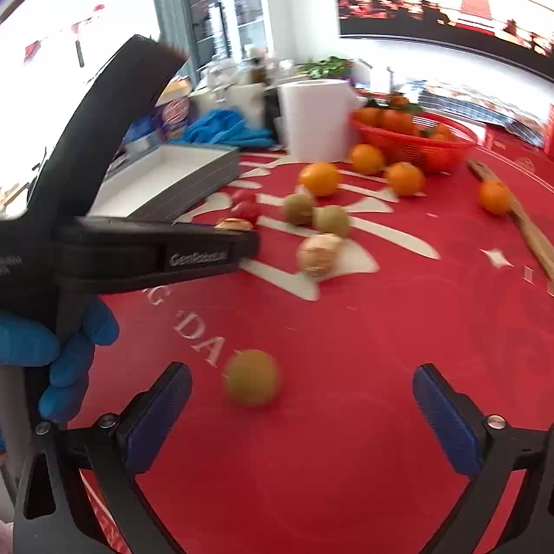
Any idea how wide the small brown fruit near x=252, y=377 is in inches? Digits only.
1.0
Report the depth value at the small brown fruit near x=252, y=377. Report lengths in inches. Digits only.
4.4
